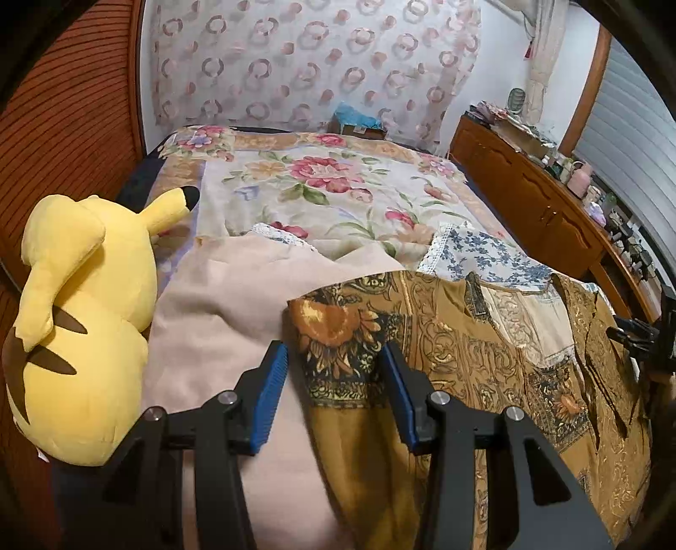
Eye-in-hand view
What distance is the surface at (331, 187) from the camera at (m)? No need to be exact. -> 0.80 metres.
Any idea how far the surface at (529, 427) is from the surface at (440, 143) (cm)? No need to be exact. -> Close to 229 centimetres.
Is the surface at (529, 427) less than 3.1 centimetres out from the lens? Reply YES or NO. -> NO
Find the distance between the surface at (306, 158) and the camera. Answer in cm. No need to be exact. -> The depth is 92 centimetres.
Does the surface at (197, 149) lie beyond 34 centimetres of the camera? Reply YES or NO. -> YES
